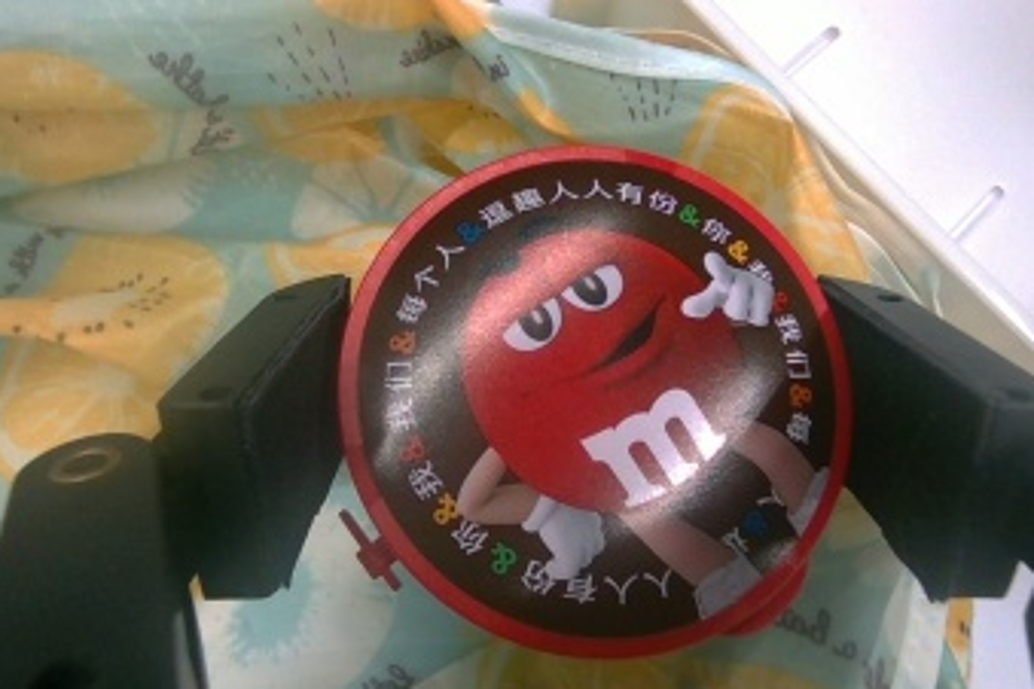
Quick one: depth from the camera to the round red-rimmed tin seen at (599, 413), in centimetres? It's roughly 8.6 centimetres from the lens.
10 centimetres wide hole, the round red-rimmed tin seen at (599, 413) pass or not yes
